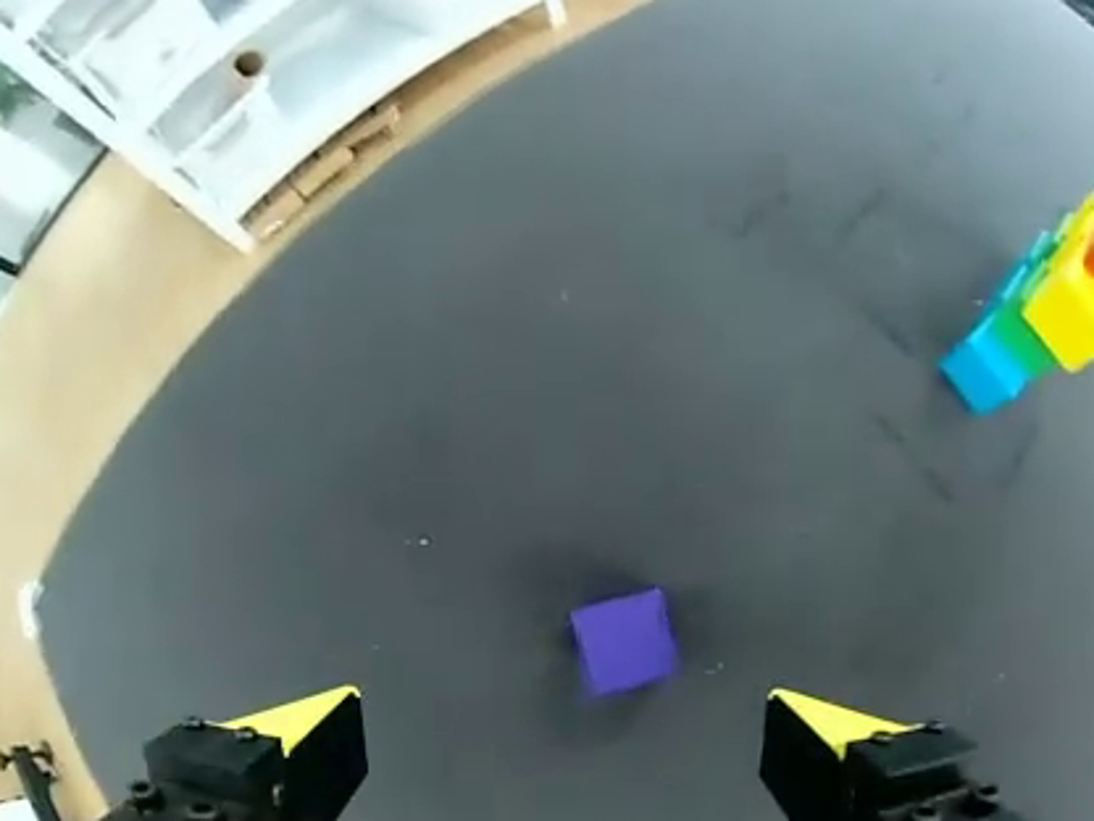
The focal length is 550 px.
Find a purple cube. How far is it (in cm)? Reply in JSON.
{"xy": [624, 640], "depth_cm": 17.8}
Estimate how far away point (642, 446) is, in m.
0.219
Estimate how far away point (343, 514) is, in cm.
23.7
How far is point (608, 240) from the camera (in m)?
0.237
